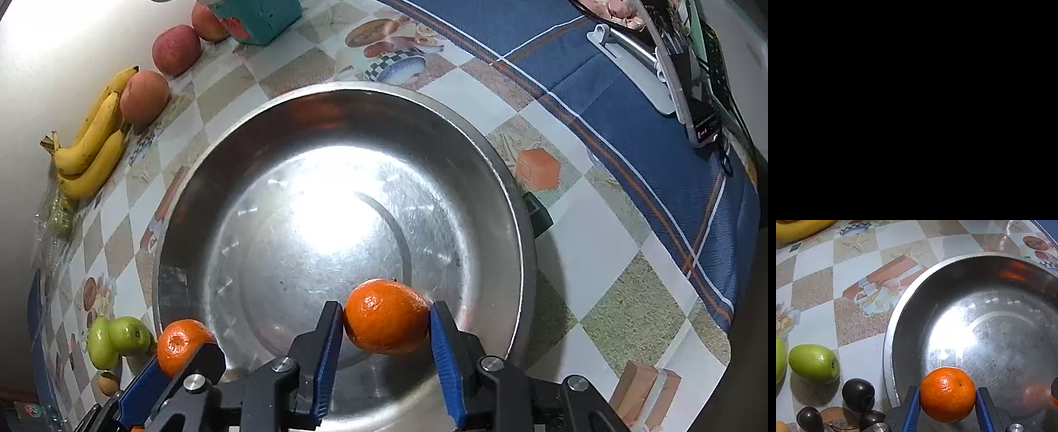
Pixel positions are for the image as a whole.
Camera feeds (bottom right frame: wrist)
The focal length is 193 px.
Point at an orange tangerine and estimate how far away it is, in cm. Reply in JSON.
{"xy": [947, 394], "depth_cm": 10.6}
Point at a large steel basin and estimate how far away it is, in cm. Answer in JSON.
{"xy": [1005, 267], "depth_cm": 20.8}
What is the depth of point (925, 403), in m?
0.109
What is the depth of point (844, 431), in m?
0.140
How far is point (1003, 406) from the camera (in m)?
0.164
